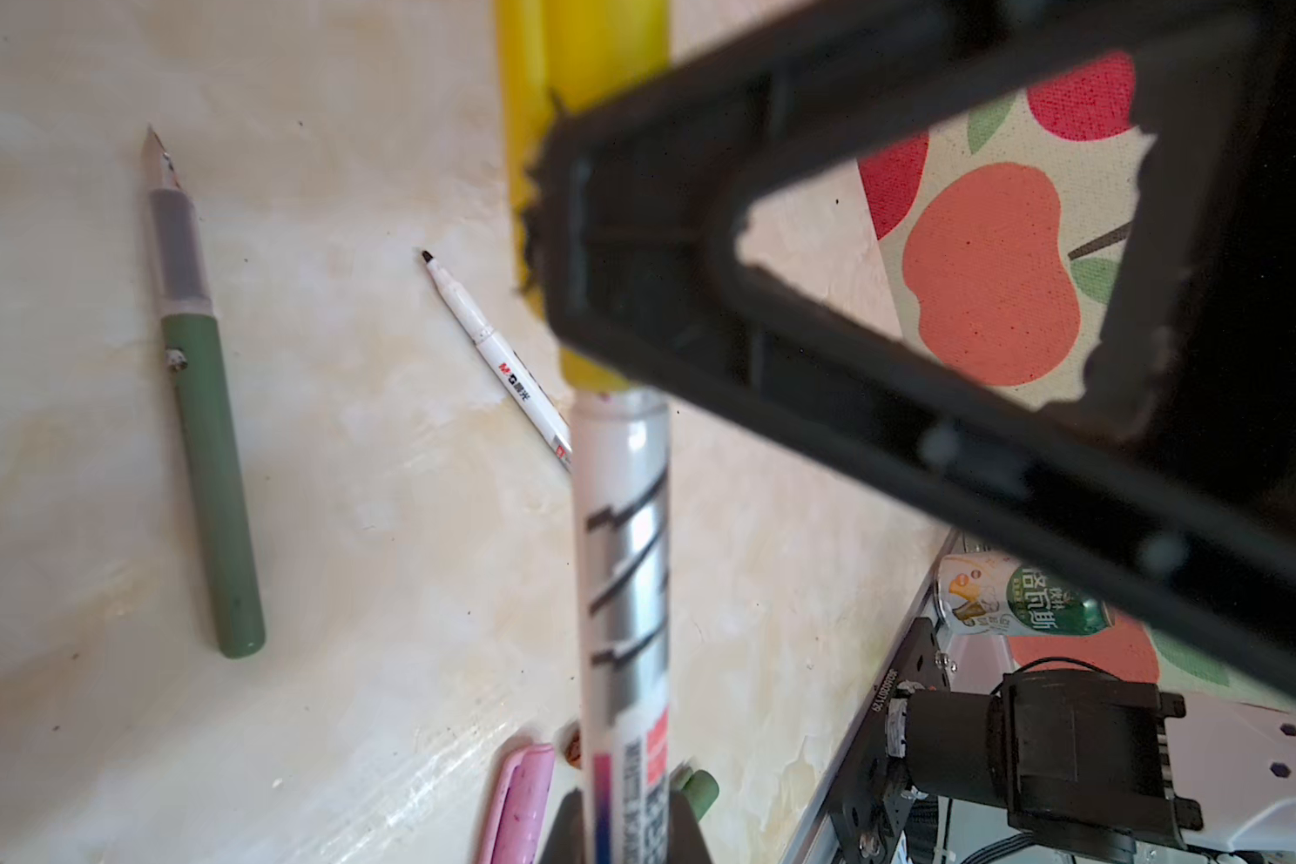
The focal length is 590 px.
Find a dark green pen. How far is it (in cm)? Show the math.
Position in the image: (178, 265)
Edges: (154, 132), (246, 655)
Apparent size = √((246 − 154)² + (655 − 132)²) = 531 px
True size ≈ 12.9 cm
Depth = focal length × true size / apparent size = 590 × 12.9 / 531 = 14.3 cm
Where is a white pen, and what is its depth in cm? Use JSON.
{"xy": [526, 392], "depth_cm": 21.8}
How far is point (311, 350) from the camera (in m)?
0.17
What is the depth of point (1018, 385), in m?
0.56
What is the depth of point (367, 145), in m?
0.19
